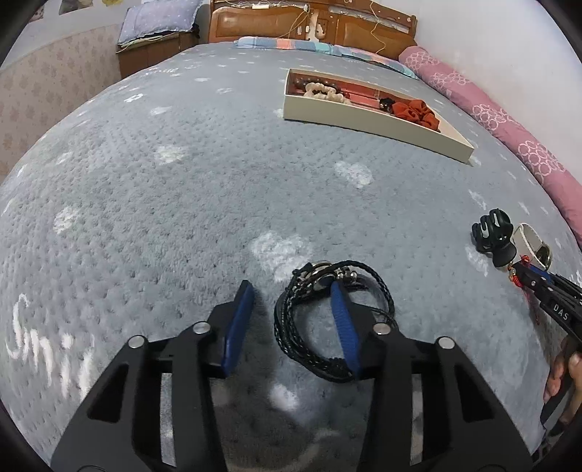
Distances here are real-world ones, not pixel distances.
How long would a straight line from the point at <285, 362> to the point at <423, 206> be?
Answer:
7 inches
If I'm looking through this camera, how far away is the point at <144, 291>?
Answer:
4 inches
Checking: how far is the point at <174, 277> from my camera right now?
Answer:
5 inches
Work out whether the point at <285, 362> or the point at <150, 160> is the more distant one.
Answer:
The point at <150, 160>
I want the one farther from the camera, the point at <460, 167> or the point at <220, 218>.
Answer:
The point at <460, 167>
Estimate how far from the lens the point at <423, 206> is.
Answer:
8 inches
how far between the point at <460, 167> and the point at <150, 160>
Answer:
17 inches
